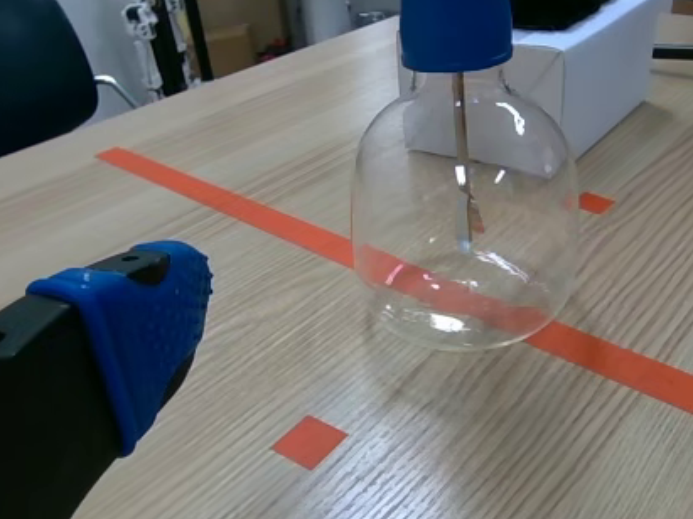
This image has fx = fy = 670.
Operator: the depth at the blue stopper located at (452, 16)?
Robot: ~217 mm
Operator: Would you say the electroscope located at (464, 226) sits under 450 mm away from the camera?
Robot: yes
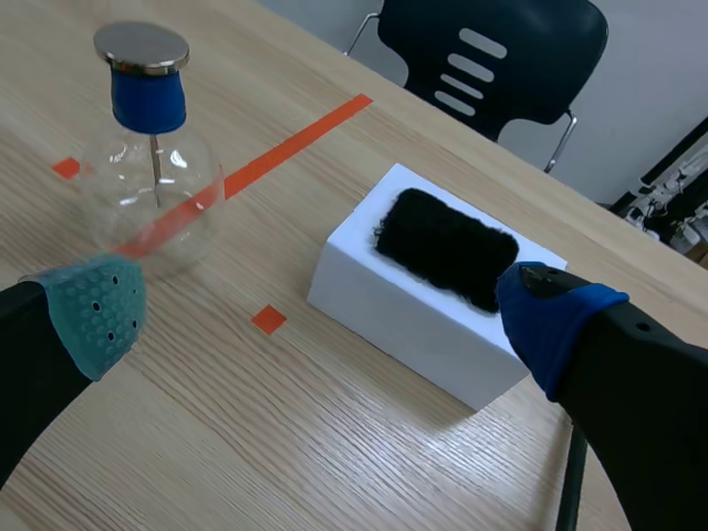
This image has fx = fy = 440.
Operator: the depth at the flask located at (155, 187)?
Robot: ~264 mm
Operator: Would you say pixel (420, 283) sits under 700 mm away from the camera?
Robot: yes
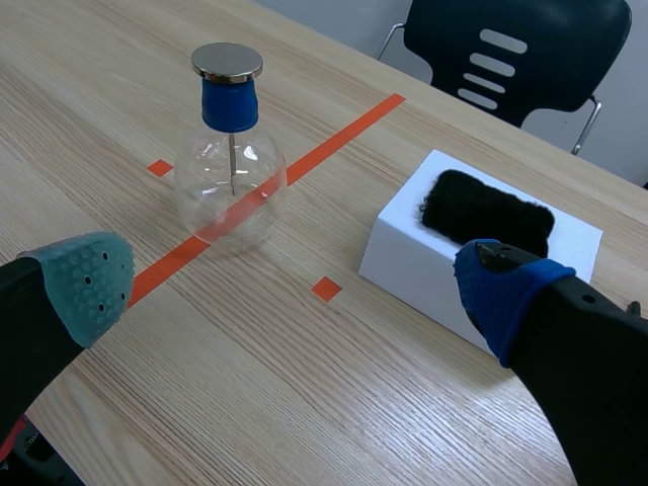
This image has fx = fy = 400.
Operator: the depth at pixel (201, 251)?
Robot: ~347 mm
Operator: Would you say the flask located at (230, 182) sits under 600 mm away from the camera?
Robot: yes
